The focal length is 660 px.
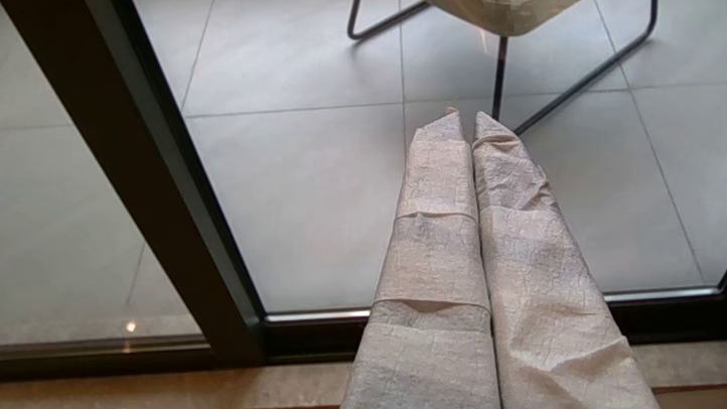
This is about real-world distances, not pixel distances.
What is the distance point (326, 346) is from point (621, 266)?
56.6 centimetres

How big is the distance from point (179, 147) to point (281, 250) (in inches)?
19.35

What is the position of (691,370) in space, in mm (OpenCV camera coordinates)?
(572, 290, 1111)

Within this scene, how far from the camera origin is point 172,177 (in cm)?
84.9

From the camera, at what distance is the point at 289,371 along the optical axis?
3.961 ft

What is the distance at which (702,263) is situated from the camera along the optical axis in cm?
117.1

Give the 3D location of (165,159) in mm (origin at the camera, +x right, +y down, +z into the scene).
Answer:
(-237, -53, 824)

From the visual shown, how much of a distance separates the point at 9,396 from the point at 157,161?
0.698 m

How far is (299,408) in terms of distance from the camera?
1.162 metres

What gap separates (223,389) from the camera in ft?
3.942

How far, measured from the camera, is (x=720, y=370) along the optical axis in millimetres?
1104

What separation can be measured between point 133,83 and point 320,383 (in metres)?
0.663

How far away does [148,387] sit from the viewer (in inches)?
48.15

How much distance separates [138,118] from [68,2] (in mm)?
153

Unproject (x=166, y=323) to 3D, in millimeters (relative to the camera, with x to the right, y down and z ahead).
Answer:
(-358, 223, 1258)

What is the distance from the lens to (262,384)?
3.928ft

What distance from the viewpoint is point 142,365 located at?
121.9cm
